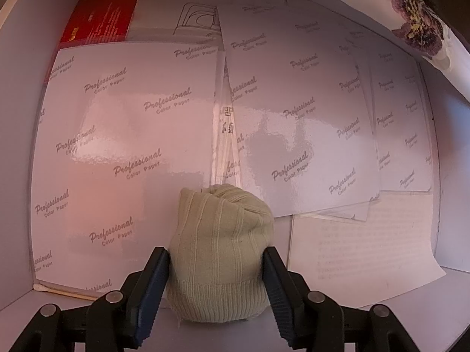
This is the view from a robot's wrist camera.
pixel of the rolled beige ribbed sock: (221, 255)
